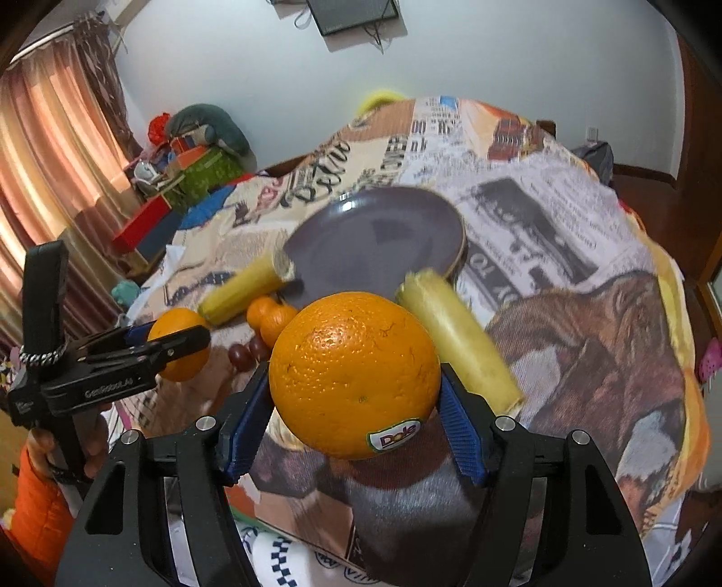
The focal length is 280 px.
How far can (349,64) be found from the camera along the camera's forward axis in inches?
41.81

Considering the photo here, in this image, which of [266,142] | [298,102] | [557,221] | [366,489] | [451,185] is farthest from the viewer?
[266,142]

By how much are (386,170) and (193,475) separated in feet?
1.657

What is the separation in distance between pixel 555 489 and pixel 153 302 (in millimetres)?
509

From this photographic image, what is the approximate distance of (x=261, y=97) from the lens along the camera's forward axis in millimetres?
1250

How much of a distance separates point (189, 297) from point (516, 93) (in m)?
1.651

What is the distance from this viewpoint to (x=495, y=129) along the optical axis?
445 millimetres

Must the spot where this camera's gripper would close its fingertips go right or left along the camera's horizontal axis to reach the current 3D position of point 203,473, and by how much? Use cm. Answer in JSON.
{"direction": "left", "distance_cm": 3.7}

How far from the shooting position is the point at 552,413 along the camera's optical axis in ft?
0.418

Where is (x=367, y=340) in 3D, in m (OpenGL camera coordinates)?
(0.005, -0.013, -0.088)

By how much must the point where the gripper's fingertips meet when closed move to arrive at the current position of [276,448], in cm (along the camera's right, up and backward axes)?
(-5.1, -6.1, -3.1)

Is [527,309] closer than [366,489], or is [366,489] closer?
[366,489]

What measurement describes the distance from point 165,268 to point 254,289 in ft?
2.426

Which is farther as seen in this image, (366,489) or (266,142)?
(266,142)

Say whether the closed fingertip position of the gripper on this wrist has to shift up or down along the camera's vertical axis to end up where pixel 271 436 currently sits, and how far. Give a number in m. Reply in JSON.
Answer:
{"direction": "down", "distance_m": 0.054}

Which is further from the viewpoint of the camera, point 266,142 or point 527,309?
point 266,142

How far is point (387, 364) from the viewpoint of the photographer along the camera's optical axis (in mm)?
86

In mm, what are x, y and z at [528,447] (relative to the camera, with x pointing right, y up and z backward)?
(48, -41, -58)

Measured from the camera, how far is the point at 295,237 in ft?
1.033

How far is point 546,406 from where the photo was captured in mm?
131

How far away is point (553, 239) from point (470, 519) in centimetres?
25.3

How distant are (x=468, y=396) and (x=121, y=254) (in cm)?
133.3

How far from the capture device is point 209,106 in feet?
3.976

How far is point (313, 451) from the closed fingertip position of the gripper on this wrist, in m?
0.068

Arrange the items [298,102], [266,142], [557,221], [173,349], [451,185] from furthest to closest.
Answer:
1. [266,142]
2. [298,102]
3. [451,185]
4. [557,221]
5. [173,349]

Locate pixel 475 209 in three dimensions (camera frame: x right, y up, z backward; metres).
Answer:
(0.132, 0.096, -0.269)

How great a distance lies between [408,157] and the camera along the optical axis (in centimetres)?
46.8
